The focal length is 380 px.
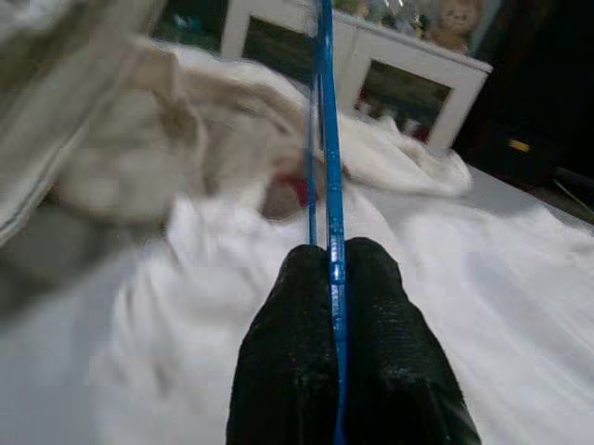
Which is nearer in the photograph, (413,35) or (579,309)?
(579,309)

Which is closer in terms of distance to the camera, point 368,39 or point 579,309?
point 579,309

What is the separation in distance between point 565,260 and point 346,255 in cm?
33.8

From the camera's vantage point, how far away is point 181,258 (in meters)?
0.170

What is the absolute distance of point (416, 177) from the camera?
1.514ft

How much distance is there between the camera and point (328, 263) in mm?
85

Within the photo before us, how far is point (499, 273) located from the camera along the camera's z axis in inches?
10.08

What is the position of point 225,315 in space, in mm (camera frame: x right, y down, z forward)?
(-30, 38, 146)

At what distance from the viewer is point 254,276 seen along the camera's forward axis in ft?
0.554

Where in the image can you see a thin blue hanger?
(327, 139)

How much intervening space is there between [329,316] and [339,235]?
26 mm

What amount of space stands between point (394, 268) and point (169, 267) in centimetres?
11.2

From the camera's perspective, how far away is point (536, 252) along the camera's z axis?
0.323 m

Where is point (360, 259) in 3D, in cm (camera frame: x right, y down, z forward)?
(1.3, 0.9, 8.3)

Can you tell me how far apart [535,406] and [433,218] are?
0.586 feet

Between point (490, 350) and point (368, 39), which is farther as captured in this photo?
point (368, 39)

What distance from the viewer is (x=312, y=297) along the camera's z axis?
0.233ft

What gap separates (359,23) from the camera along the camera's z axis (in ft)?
3.536
